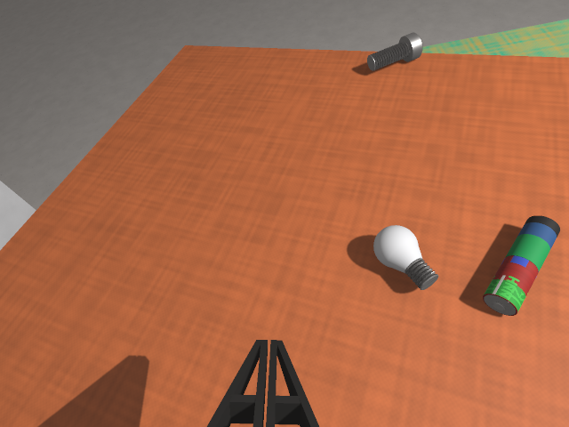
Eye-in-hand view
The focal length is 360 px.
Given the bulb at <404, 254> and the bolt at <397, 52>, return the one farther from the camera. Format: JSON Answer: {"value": "bolt"}
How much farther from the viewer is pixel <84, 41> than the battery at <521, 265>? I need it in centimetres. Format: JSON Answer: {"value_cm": 192.7}
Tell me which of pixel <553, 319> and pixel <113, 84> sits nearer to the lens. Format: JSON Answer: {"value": "pixel <553, 319>"}
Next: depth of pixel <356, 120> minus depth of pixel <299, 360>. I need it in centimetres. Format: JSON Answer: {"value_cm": 11.6}
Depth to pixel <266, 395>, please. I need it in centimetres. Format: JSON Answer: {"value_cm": 20.6}
